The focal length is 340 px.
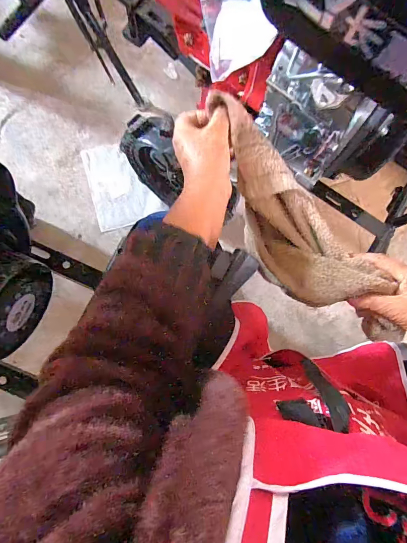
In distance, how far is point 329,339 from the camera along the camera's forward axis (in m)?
0.88

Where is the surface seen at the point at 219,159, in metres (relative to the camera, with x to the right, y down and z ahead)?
(0.020, -0.120, 0.386)

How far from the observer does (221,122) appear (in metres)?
0.40

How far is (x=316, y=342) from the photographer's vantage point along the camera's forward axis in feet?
2.90

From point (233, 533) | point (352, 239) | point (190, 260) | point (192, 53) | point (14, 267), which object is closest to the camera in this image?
point (233, 533)

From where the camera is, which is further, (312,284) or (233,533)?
(312,284)

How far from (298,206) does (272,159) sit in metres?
0.06

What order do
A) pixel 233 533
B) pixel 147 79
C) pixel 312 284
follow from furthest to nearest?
1. pixel 147 79
2. pixel 312 284
3. pixel 233 533

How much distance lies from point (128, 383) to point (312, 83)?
16.40 inches

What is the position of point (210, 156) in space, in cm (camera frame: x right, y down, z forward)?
(1.0, -12.1, 38.1)

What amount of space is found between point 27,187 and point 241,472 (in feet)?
3.23

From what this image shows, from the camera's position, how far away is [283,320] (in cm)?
88.0

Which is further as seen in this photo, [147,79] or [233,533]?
[147,79]

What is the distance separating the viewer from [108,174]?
991mm

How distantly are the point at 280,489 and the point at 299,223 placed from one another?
1.003 ft

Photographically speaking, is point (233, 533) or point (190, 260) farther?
point (190, 260)

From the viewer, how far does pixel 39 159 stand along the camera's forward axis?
1.00m

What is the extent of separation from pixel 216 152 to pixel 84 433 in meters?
0.30

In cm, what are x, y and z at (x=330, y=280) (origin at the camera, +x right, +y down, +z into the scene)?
(15.0, 1.3, 38.2)

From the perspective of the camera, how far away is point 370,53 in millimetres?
296

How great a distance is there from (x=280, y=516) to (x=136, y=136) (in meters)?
0.71

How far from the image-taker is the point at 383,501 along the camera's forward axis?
18.7cm

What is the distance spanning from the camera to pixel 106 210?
3.161 ft
